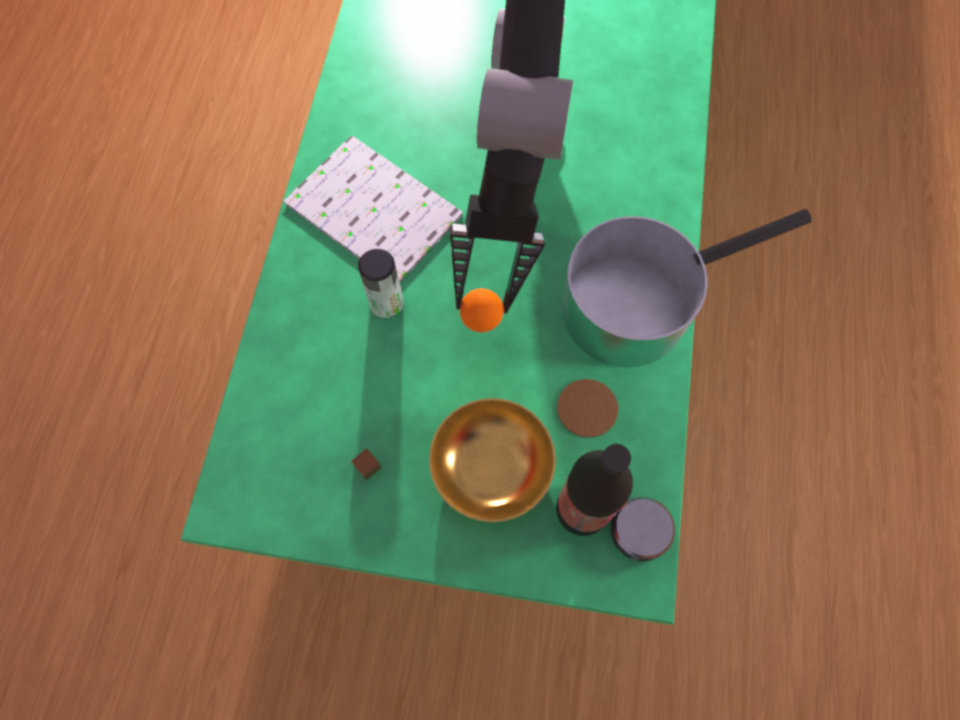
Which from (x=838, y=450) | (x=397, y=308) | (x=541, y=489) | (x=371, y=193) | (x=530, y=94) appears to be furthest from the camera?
(x=838, y=450)

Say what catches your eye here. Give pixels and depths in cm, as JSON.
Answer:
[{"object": "book", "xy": [373, 206], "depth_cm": 126.6}, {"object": "pot", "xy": [644, 285], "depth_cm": 122.0}]

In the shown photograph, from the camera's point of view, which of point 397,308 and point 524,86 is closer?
point 524,86

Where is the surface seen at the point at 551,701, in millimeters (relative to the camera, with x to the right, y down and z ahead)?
(150, 716, 1607)

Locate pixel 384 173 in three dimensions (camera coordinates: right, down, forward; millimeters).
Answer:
(-161, -314, 1289)

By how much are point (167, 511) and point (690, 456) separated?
1216mm

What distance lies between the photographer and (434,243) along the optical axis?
1250 millimetres

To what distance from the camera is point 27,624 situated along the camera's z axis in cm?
166.4

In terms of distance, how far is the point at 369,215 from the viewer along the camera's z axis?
1.259m

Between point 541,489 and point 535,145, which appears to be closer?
point 535,145

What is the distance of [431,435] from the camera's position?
3.722 ft

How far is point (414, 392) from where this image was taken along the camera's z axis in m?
1.159

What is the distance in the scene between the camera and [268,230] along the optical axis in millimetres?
2023

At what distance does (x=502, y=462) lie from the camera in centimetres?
111.5

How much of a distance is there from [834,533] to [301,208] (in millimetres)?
1354

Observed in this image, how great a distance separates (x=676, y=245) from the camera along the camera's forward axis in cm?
115.2

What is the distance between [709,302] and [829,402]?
0.372 m

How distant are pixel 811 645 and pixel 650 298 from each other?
94.3cm
